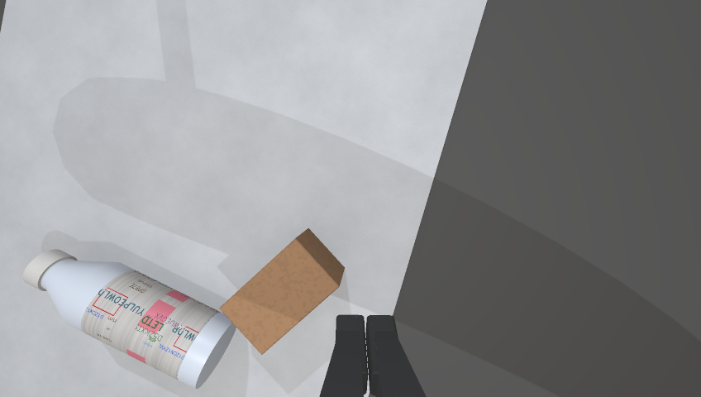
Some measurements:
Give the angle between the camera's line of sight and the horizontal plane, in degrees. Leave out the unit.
85
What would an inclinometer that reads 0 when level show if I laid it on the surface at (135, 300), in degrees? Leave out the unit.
51
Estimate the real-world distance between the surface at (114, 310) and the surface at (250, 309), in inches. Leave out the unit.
3.9
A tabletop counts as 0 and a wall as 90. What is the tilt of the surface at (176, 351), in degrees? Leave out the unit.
14
